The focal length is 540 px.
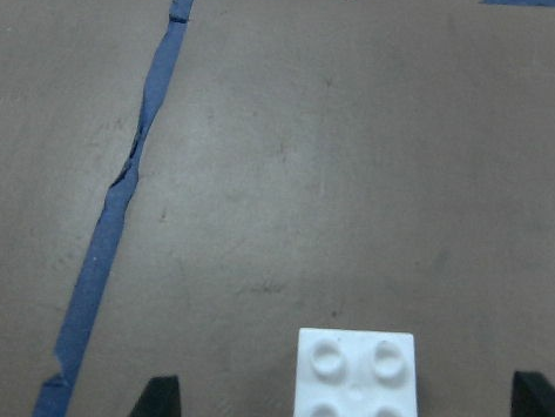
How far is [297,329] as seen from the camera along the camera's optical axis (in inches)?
6.81

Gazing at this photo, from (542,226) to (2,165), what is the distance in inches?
7.87

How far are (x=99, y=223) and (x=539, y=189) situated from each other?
0.157 metres

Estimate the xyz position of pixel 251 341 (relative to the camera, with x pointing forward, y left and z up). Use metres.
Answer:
(0.172, 0.008, -0.042)

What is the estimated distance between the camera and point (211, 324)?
17.6 centimetres

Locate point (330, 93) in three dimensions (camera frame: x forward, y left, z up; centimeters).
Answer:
(21.7, -2.1, 4.7)

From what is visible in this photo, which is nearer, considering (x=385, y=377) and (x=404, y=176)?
(x=385, y=377)

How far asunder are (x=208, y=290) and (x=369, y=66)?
0.113m

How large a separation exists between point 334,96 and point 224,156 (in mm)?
51

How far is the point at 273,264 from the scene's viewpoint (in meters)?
0.184

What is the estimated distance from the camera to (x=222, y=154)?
0.680ft

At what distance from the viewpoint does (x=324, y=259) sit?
18.4cm

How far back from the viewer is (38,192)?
0.206 meters

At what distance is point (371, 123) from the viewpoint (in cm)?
20.9

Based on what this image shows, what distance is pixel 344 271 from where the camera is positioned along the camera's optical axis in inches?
7.11

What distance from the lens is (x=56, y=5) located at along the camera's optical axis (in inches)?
10.05

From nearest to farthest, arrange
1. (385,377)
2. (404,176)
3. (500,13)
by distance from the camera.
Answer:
(385,377) < (404,176) < (500,13)

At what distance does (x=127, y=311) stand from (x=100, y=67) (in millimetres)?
111

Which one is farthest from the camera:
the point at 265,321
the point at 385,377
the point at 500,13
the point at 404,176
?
the point at 500,13

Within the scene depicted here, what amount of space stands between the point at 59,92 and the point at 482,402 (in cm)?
19.7

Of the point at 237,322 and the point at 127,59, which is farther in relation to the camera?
the point at 127,59

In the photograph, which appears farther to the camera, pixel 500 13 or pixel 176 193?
pixel 500 13

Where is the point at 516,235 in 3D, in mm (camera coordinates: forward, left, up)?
(181, -82, -9)
